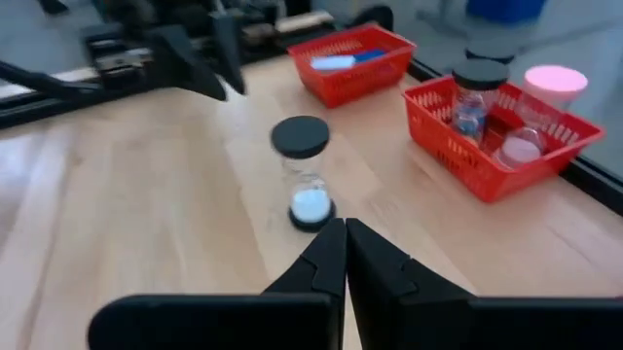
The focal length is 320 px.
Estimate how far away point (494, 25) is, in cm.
254.1
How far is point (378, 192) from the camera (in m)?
0.32
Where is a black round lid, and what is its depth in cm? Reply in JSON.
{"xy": [299, 135], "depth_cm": 23.4}
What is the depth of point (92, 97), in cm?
50.9
